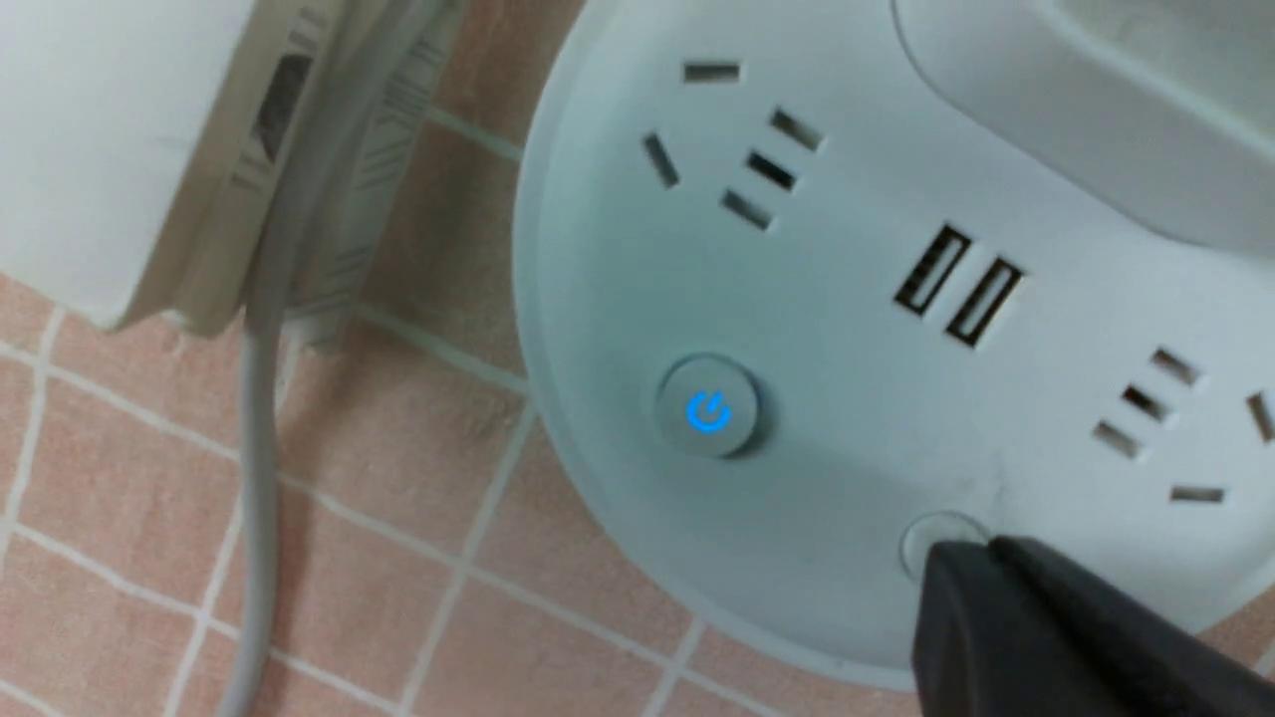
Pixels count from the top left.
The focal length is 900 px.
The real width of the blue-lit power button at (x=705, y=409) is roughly fifteen millimetres.
